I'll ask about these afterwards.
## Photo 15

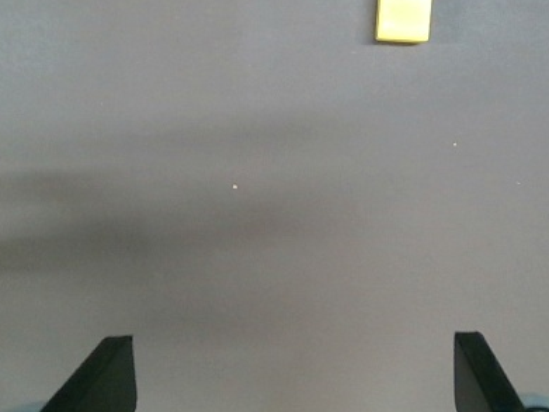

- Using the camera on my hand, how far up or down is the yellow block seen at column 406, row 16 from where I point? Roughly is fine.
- Move 14 cm up.
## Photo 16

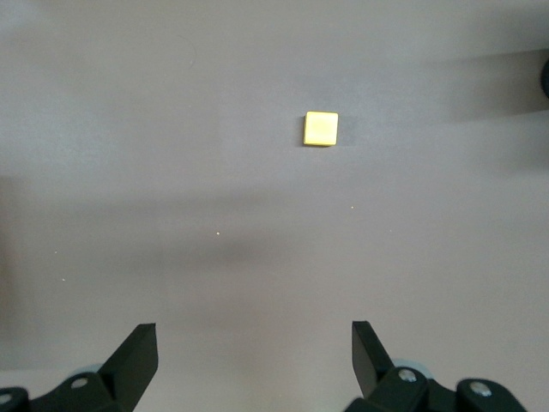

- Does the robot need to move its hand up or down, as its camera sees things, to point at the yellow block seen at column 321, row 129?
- In the picture, up.
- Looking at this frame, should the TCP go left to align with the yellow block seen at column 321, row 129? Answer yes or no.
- No
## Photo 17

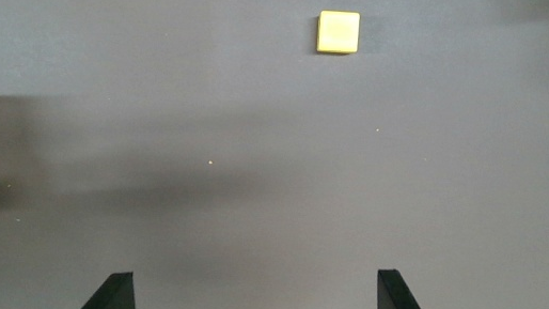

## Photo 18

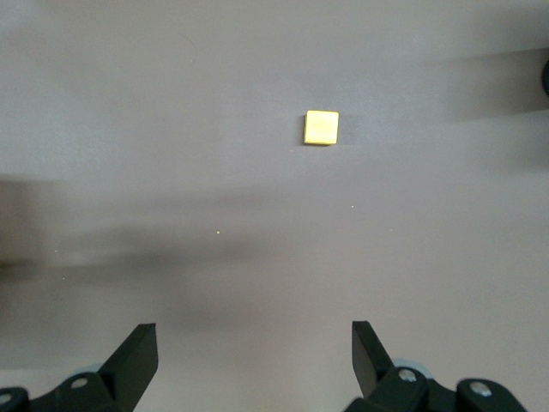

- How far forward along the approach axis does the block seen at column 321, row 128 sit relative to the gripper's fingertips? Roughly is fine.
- 38 cm in the pointing direction.
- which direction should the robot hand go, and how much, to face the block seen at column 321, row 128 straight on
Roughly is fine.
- It needs 9 cm right and 14 cm up.
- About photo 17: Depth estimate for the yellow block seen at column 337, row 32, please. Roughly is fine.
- Somewhere near 53 cm.
